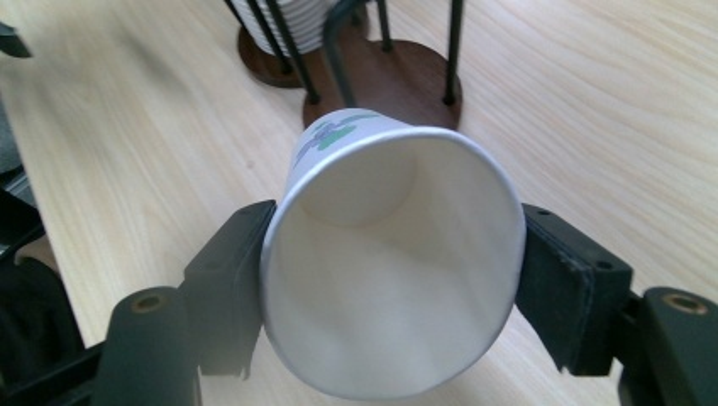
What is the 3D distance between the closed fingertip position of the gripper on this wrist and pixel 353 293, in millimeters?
26

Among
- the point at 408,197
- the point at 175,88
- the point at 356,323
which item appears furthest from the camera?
the point at 175,88

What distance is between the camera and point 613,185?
0.21 metres

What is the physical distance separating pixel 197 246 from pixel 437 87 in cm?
18.9

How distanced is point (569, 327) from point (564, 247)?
0.051ft

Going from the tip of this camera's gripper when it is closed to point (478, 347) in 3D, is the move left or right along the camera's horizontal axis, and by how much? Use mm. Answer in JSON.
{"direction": "right", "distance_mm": 20}

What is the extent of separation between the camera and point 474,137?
0.23 meters

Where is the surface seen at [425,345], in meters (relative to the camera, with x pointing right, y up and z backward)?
(0.017, -0.037, -0.095)

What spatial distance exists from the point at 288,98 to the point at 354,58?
0.06 meters

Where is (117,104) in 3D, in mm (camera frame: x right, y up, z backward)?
(-204, 84, -310)

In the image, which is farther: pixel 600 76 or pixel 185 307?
pixel 600 76

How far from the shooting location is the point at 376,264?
0.14m

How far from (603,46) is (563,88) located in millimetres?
43

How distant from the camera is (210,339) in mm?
67

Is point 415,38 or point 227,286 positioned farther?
point 415,38

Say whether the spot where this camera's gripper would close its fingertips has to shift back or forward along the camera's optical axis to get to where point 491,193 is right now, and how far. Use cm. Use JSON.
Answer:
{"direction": "back", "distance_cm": 2.4}

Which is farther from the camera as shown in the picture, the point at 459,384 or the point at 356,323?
the point at 459,384

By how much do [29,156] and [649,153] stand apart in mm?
453

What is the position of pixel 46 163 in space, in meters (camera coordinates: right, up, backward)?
(-0.255, 0.032, -0.299)

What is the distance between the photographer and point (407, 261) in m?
0.14

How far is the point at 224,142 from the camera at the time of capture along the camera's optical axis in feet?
0.89

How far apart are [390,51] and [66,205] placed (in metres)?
0.27

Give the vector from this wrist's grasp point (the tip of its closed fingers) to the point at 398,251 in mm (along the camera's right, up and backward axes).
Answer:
(7, -13, -33)

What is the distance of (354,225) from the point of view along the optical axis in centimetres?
17.1

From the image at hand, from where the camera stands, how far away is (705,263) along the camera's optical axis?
0.599ft

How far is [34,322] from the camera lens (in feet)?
1.02

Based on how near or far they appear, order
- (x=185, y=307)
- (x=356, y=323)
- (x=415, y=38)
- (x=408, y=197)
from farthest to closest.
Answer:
(x=415, y=38), (x=408, y=197), (x=356, y=323), (x=185, y=307)
